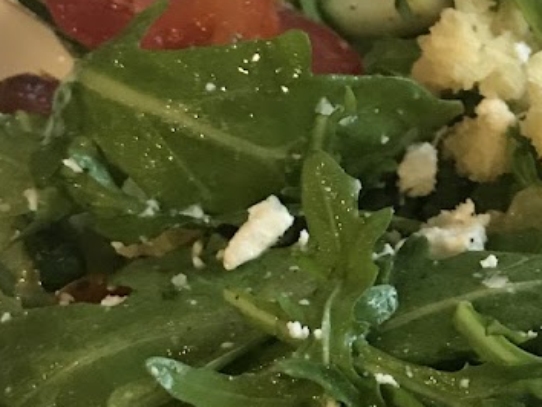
In this image, the depth of the arugula leaf near (241, 120) is roughly 10.4 inches.
The spot at pixel (490, 178) appears at a camera distance of 10.9 inches.
The actual distance between the arugula leaf near (241, 120) and the spot at pixel (126, 74) is close to 0.8 inches.
Measured in 3D, the distance from the spot at pixel (469, 120) to the spot at pixel (362, 118) is 0.7 inches.
